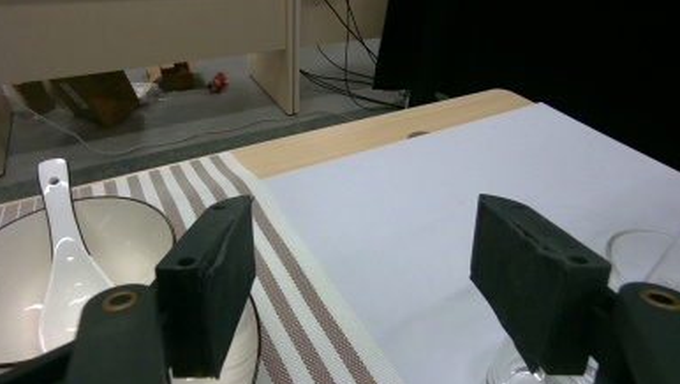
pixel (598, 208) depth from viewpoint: 39.3 centimeters
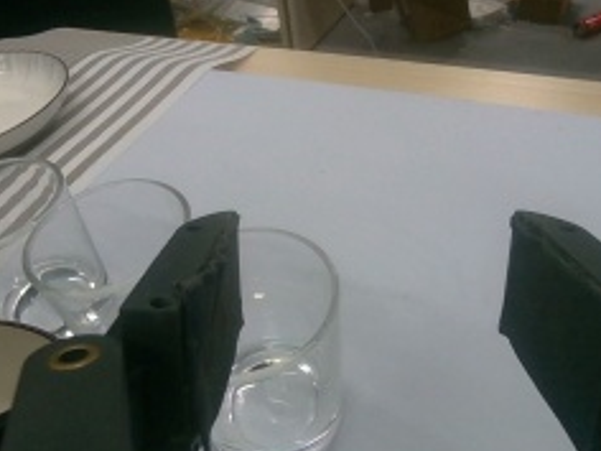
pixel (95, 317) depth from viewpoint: 23.4 centimeters
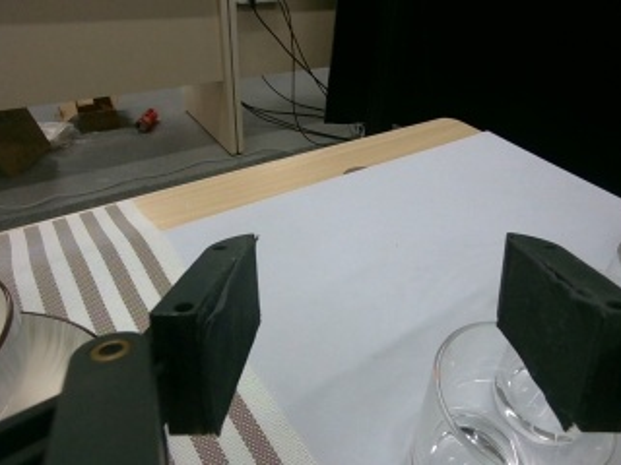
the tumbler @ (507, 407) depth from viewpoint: 23.8 centimeters
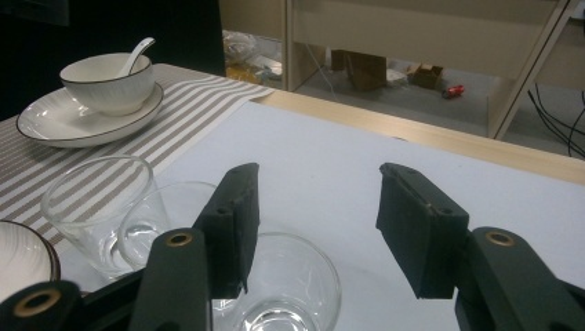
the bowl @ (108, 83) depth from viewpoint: 37.7 centimeters
